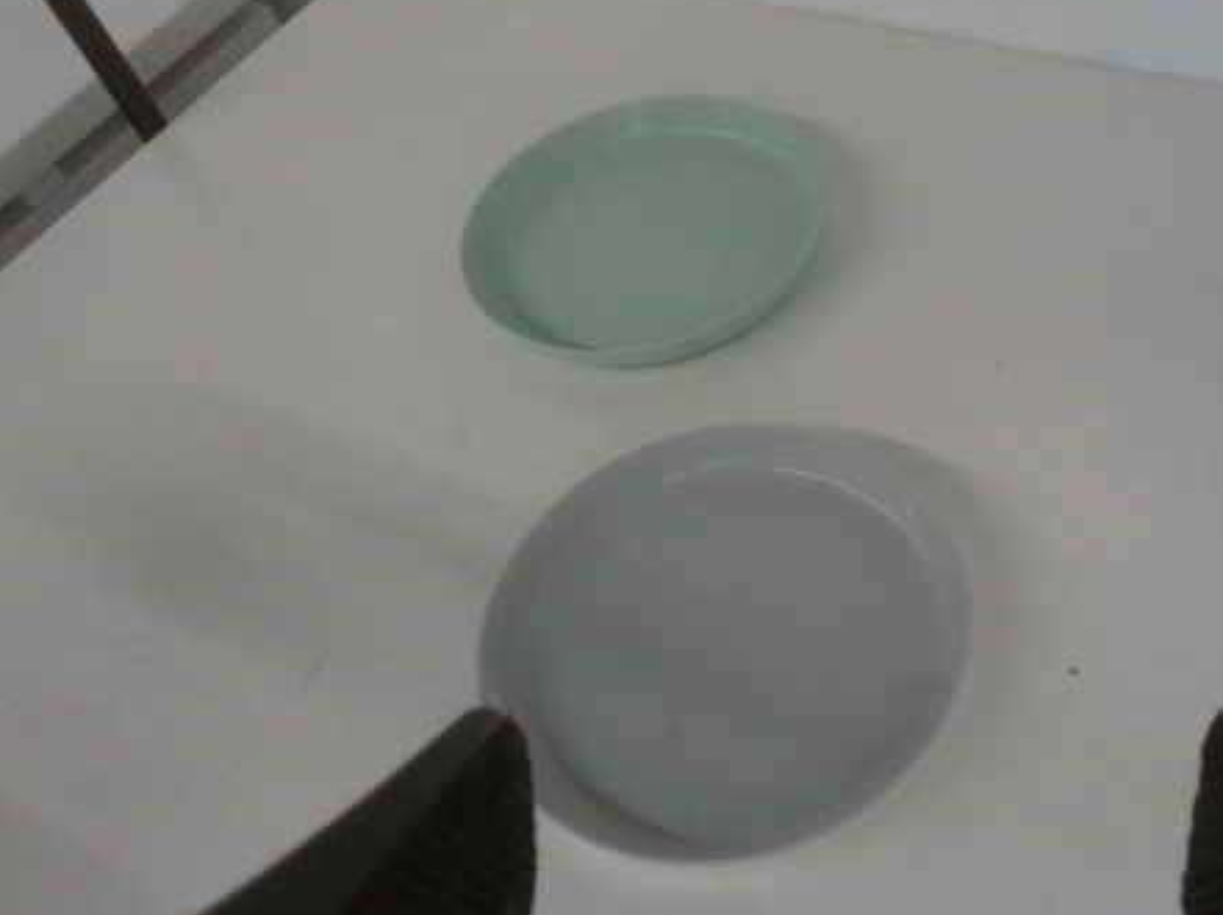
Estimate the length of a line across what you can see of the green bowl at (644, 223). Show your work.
Real size ~ 18.2 cm
Edge pixels: (470, 283), (824, 182)
Size in pixels = sqrt((824 - 470)**2 + (283 - 182)**2) = 368 px
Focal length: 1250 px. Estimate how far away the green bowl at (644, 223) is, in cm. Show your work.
Distance from the camera = focal length * real size / size in pixels = 1250 * 18.2 / 368 = 61.8 cm
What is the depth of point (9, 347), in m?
0.667
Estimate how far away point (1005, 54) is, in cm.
67.4
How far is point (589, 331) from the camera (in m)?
0.597
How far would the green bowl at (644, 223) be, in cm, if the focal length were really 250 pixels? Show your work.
Distance from the camera = focal length * real size / size in pixels = 250 * 18.2 / 368 = 12.4 cm
